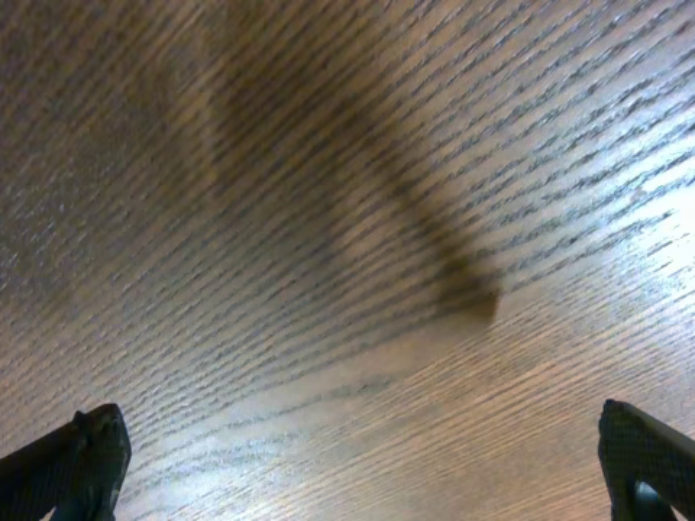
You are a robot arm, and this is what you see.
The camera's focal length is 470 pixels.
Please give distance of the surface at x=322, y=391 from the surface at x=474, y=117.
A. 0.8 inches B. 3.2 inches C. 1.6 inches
B. 3.2 inches
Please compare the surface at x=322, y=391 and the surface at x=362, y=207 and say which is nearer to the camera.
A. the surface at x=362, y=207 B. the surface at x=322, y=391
A. the surface at x=362, y=207
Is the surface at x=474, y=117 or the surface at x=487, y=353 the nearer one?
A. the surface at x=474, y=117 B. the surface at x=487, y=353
A. the surface at x=474, y=117
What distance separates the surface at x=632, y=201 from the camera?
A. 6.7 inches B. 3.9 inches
B. 3.9 inches
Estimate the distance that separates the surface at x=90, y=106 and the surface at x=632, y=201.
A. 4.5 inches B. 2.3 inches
A. 4.5 inches
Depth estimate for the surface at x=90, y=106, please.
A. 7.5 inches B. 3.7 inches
B. 3.7 inches
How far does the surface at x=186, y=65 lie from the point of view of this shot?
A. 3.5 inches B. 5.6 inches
A. 3.5 inches
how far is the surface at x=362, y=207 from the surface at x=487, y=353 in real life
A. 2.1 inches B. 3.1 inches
A. 2.1 inches
